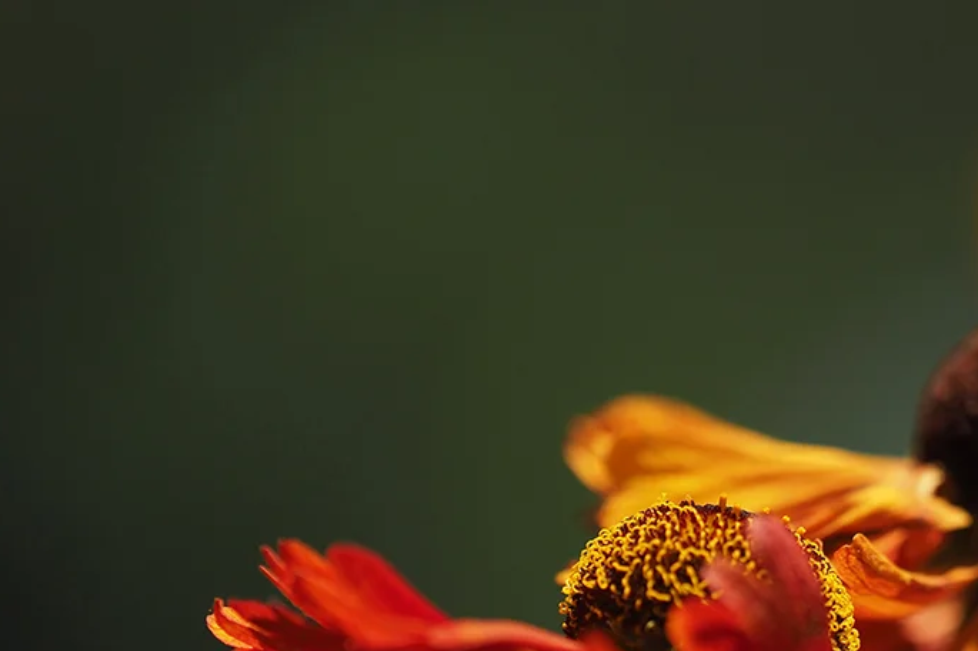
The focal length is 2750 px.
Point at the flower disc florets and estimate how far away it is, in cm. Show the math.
Position in the image: (676, 573)
Opposite edges: (568, 573), (847, 593)
Span in pixels = √((847 - 568)² + (593 - 573)²) = 280 px
Physical span ≈ 1.6 cm
Depth = focal length × physical span / span in pixels = 2750 × 1.6 / 280 = 15.7 cm
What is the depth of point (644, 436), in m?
0.204
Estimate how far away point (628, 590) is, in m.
0.162
